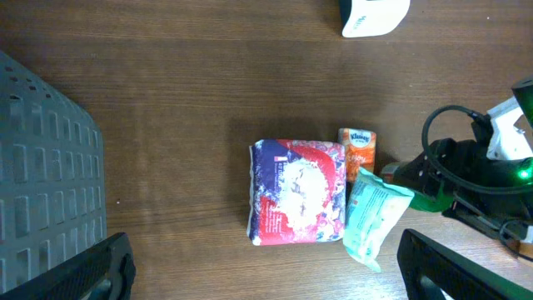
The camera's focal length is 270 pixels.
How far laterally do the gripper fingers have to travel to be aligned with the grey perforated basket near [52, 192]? Probably 19.0 cm left.
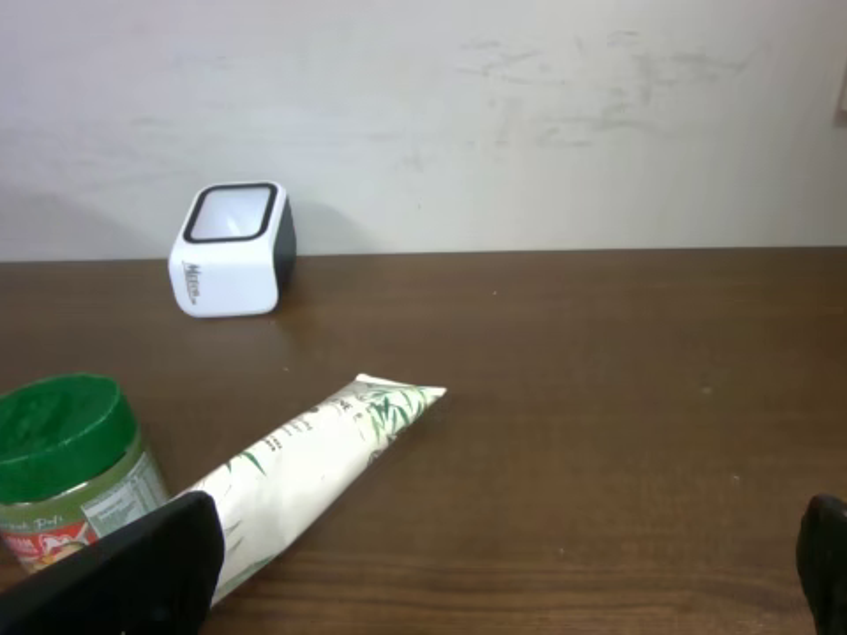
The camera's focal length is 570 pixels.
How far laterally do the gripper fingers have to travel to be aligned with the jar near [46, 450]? Probably 19.6 cm left.
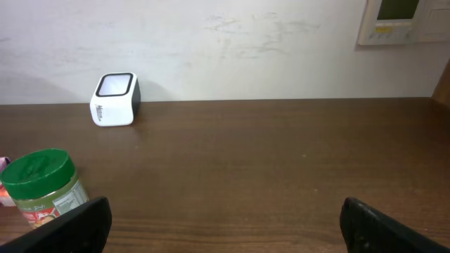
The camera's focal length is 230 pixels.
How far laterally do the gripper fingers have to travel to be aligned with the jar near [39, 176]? Probably 20.0 cm left.
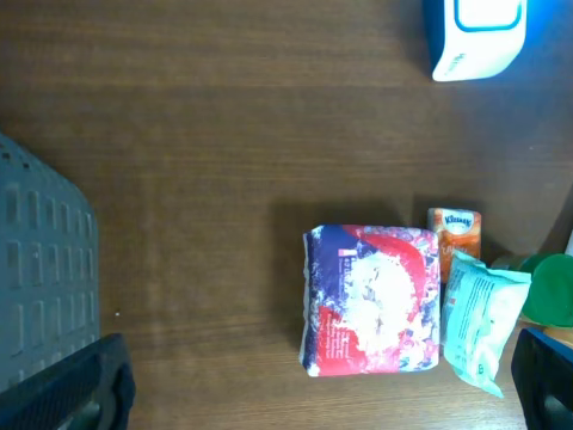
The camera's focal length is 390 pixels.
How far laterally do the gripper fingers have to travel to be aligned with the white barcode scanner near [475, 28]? Probably 15.1 cm right.
